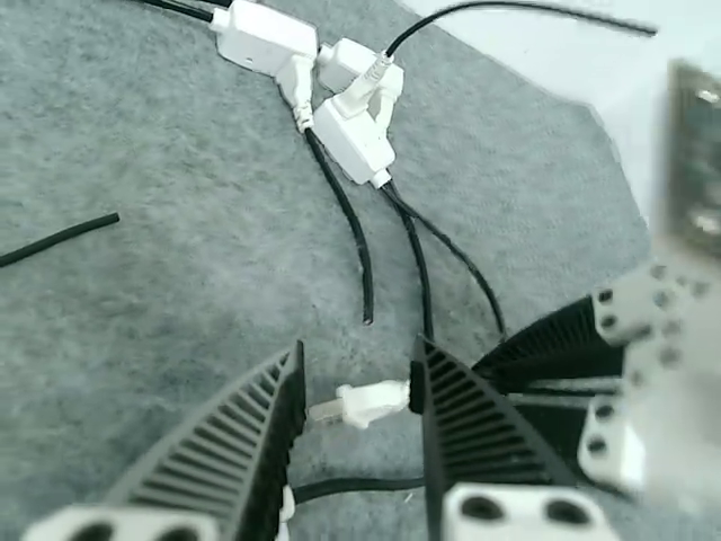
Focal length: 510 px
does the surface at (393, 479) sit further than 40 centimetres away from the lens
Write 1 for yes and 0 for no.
0
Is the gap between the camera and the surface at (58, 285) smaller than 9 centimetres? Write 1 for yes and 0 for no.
0
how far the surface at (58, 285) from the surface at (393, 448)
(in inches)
5.7 inches
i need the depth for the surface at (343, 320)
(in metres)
Looks like 0.233 metres.
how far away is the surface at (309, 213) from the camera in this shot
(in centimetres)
Somewhere near 24.0 centimetres.
